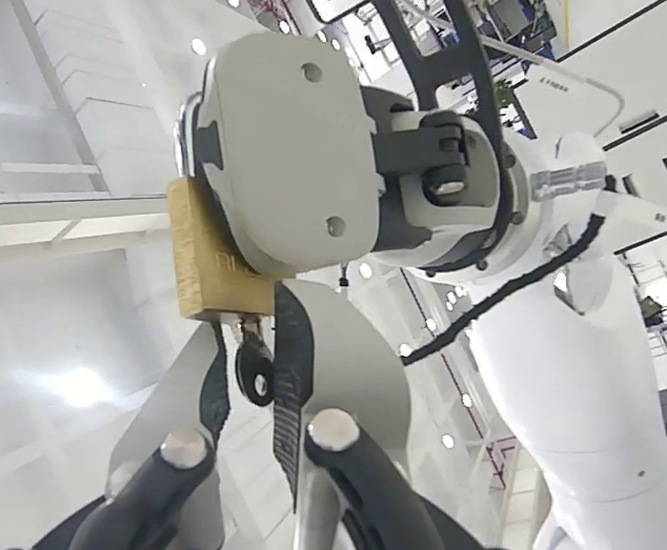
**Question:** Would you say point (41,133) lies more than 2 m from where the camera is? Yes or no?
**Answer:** yes

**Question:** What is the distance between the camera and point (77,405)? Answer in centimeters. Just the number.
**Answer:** 328.4

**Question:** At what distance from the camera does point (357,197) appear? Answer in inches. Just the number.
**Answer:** 5.7

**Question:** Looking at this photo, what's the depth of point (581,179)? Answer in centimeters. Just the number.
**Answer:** 26.3

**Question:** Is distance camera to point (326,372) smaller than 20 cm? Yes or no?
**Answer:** yes

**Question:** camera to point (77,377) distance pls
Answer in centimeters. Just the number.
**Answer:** 336.1

